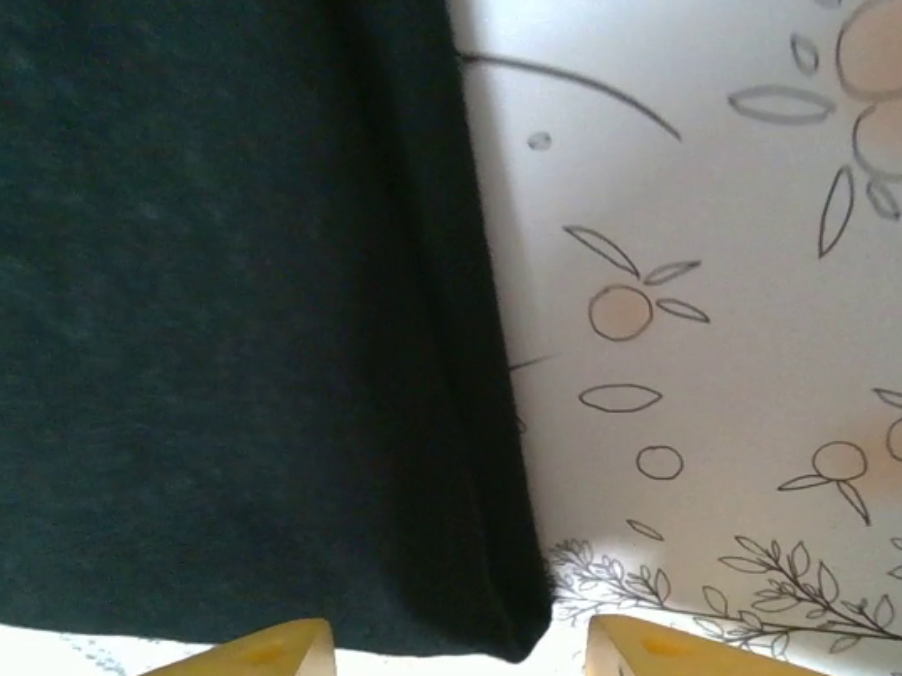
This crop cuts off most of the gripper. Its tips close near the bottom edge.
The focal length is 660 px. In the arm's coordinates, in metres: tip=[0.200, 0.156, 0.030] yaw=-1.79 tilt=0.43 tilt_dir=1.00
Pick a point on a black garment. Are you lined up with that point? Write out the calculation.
Black garment: pixel (210, 390)
Spot straight below the gripper: (502, 582)
Offset right in the image ≈ -0.051 m
Offset up in the image ≈ 0.031 m
Image right, in the arm's axes = (cos(yaw), sin(yaw)) = (cos(-1.79), sin(-1.79)) = (-0.217, -0.976)
Image up, in the arm's axes = (-sin(yaw), cos(yaw)) = (0.976, -0.217)
Move = offset right × image right + offset up × image up = -0.051 × (-0.217, -0.976) + 0.031 × (0.976, -0.217) = (0.041, 0.043) m
Target = tip + move = (0.200, 0.156) + (0.041, 0.043) = (0.241, 0.199) m
Distance to move = √(0.041² + 0.043²) = 0.059 m
Lined up (within 0.02 m)? 0.059 ≥ 0.02, so no
